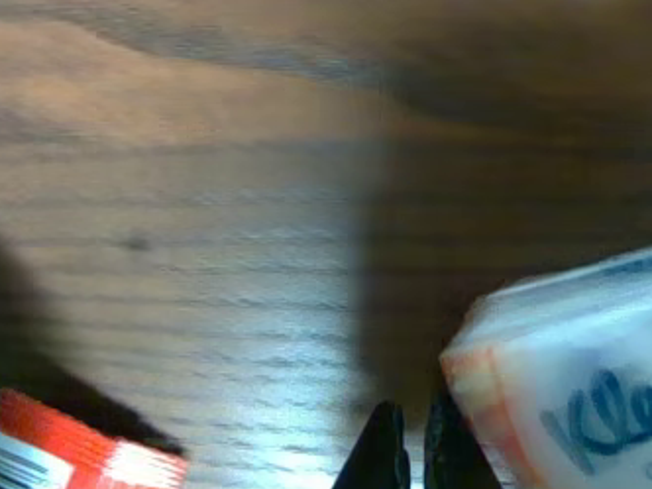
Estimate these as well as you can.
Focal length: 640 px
Which one is closer up, point x=601, y=344 or point x=95, y=438?

point x=601, y=344

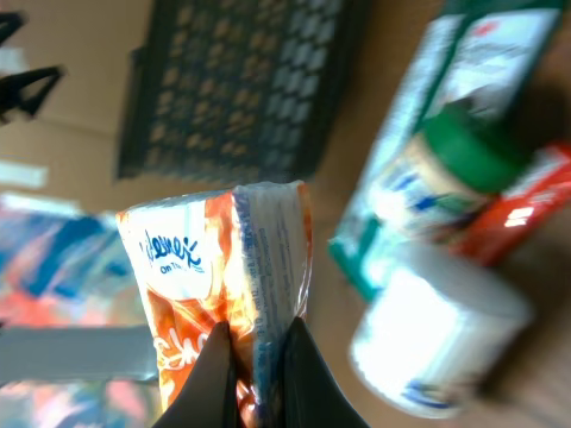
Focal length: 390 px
Which one is closer up, point x=522, y=71 or point x=314, y=328?

point x=522, y=71

